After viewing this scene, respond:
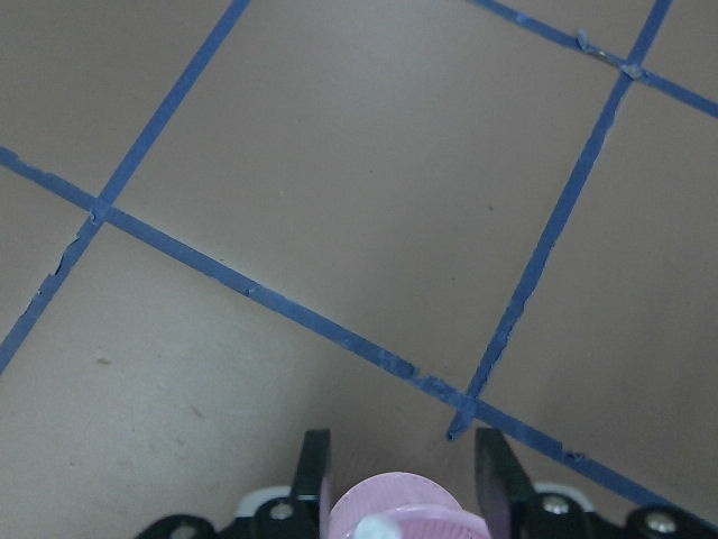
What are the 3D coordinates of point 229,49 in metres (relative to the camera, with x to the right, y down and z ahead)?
(-0.086, -0.143, 0.336)

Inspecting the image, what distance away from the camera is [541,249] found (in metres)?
0.310

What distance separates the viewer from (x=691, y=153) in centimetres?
32.6

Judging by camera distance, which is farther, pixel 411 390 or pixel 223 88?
pixel 223 88

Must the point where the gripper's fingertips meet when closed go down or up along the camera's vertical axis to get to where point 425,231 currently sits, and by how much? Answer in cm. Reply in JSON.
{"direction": "up", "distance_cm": 8.1}

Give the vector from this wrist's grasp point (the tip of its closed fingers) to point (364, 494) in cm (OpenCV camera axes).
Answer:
(-1.1, 4.8, 8.7)

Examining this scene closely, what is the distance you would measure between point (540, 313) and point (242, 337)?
172 mm

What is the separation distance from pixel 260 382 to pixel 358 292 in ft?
0.245

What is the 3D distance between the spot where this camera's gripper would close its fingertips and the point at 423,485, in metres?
0.111

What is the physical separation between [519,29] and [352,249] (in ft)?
0.611

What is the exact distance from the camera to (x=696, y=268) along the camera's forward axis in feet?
1.016

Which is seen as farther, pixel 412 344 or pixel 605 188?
pixel 605 188

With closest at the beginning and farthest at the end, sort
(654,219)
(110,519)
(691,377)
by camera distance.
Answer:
1. (110,519)
2. (691,377)
3. (654,219)

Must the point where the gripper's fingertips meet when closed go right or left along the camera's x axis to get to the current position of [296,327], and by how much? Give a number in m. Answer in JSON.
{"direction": "left", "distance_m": 0.050}

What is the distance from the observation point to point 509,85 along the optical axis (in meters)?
0.334

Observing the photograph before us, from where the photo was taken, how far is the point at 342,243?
30.9 centimetres

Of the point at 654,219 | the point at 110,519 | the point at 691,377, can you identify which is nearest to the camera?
the point at 110,519

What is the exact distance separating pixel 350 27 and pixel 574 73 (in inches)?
5.86

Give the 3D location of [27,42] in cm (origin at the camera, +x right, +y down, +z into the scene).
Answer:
(-21.6, -14.8, 33.4)

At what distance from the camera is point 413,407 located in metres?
0.289

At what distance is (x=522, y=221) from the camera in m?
0.314

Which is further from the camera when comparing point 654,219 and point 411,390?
point 654,219

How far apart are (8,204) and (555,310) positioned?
1.084ft

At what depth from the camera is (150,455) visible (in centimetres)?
28.1

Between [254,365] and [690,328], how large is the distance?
0.829 feet

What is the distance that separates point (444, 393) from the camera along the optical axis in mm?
291

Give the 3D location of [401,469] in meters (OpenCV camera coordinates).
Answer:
(0.021, 0.107, 0.282)
